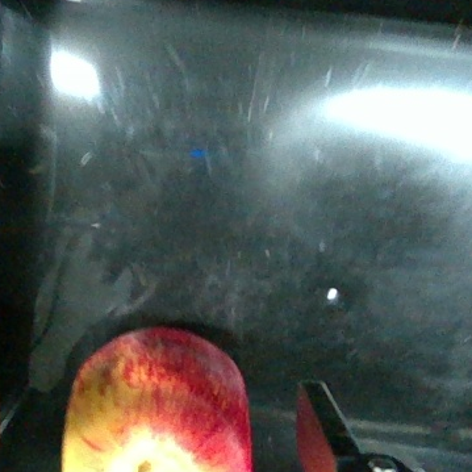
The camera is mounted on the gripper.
Input: Relative to the claw's center line in the wrist camera, how far up or down is the apple at (155, 454)?
Output: down by 7 millimetres
Input: How far does the apple at (155, 454) sit to either side of the jaws?
Output: right by 3 millimetres
